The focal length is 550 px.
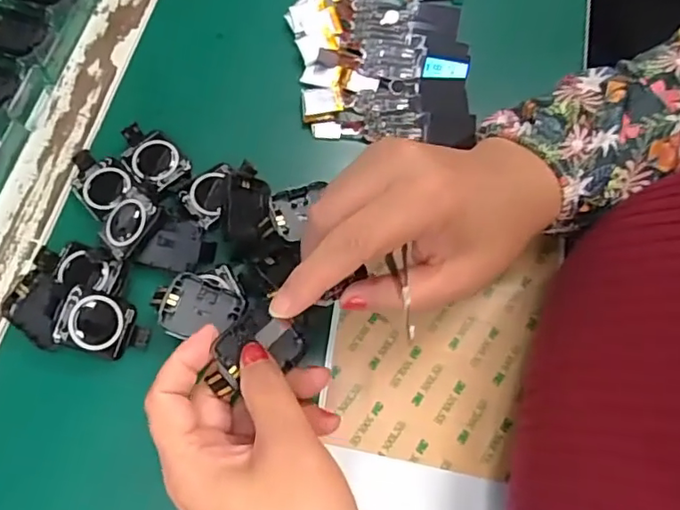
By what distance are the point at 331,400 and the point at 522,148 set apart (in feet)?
0.52

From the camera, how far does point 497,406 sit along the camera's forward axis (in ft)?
1.01

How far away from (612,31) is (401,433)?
0.61 meters

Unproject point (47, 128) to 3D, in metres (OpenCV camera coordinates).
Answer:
(-0.192, -0.083, 0.337)

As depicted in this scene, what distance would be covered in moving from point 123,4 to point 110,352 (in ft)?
0.85

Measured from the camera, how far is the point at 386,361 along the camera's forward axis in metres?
0.31

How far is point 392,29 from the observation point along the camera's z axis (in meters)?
0.38

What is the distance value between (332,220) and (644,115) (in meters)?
0.18

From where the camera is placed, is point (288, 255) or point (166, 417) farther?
point (288, 255)

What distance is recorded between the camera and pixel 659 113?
30.1cm

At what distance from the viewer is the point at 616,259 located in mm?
301

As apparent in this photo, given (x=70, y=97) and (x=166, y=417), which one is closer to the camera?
(x=166, y=417)

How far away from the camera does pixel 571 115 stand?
0.985 feet

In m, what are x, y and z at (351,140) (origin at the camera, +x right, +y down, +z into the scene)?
(0.006, -0.074, 0.360)

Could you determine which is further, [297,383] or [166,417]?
[297,383]

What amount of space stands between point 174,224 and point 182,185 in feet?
0.09

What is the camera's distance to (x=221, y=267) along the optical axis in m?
0.31

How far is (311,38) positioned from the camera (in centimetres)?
37.2

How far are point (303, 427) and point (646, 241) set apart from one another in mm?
190

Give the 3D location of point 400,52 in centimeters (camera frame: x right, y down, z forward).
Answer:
(3.9, -13.5, 37.4)

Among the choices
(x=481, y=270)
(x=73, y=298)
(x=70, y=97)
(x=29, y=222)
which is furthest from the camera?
(x=70, y=97)

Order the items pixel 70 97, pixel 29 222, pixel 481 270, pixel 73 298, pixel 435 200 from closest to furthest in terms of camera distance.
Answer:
pixel 435 200
pixel 481 270
pixel 73 298
pixel 29 222
pixel 70 97

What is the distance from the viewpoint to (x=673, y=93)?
12.53 inches
